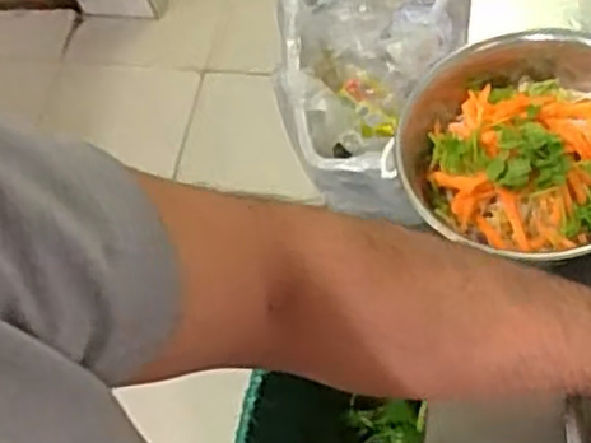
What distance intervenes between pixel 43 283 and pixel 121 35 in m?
1.660

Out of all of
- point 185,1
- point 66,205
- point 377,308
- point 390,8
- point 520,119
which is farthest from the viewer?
point 185,1

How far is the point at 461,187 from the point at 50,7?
1494 millimetres

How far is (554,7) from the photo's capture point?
0.651 meters

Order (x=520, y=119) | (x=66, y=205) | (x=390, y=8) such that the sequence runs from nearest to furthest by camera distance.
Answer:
1. (x=66, y=205)
2. (x=520, y=119)
3. (x=390, y=8)

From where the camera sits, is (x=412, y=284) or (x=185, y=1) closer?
(x=412, y=284)

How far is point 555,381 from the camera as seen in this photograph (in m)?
0.369

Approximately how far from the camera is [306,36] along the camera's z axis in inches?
44.46

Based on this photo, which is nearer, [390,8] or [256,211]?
[256,211]

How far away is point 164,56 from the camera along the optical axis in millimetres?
1817

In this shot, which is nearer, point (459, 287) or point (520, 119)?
point (459, 287)

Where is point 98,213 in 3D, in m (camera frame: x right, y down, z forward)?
(-0.060, -0.002, 0.286)

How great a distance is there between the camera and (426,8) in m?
1.016

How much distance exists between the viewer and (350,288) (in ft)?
1.154

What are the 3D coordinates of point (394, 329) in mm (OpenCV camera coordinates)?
(41, 45, 355)

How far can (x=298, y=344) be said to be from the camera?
0.365 metres

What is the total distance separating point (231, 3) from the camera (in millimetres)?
1844

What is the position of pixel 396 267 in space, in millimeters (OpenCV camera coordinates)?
(43, 19, 360)

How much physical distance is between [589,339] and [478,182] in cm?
16.8

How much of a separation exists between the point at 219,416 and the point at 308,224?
752 mm

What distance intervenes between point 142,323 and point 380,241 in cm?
11.7

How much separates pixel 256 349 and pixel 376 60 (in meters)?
0.719

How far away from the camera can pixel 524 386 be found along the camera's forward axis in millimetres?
373
